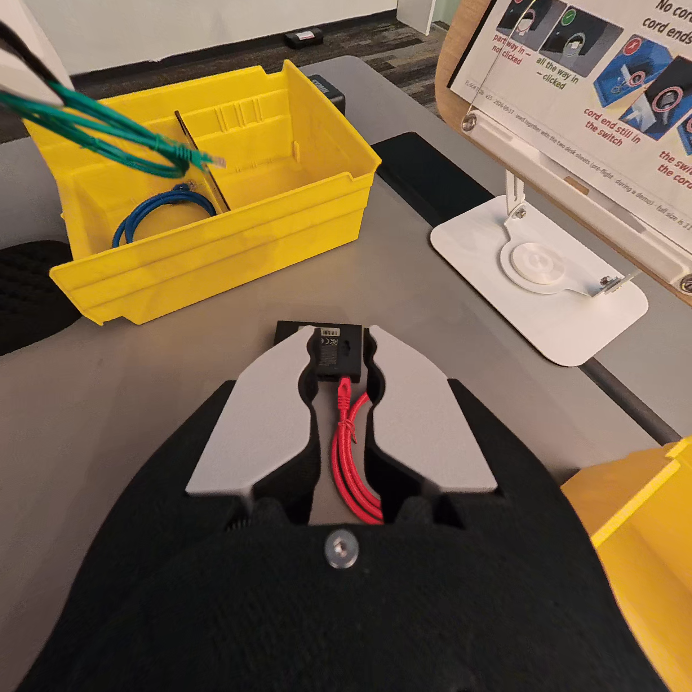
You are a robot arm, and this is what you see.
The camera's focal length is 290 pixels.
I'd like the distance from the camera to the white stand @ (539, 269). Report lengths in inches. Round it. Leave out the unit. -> 13
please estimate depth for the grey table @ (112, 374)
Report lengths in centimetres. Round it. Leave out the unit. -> 28
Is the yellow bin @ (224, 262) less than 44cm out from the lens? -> yes
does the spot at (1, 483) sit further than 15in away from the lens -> no
